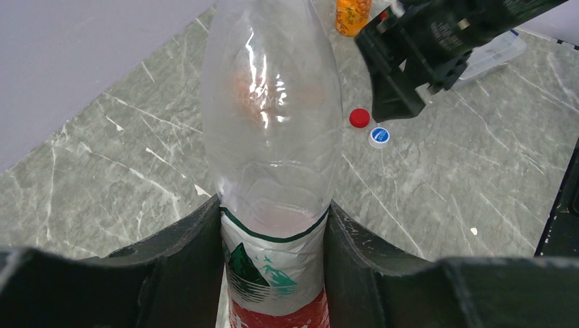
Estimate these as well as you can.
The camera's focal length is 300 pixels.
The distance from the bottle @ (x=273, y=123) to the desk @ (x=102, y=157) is 18.9 inches.
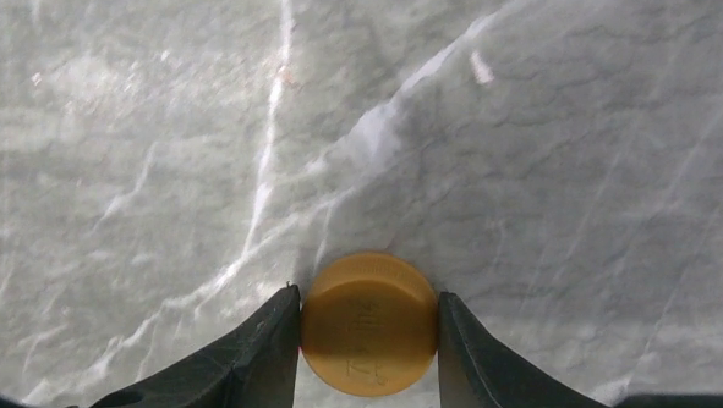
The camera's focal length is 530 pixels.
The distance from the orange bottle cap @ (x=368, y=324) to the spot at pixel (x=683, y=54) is 4.0 inches.
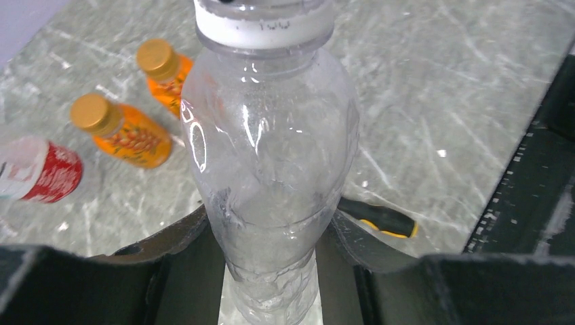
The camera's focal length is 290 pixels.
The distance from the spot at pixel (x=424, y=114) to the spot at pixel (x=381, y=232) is 6.6 inches.
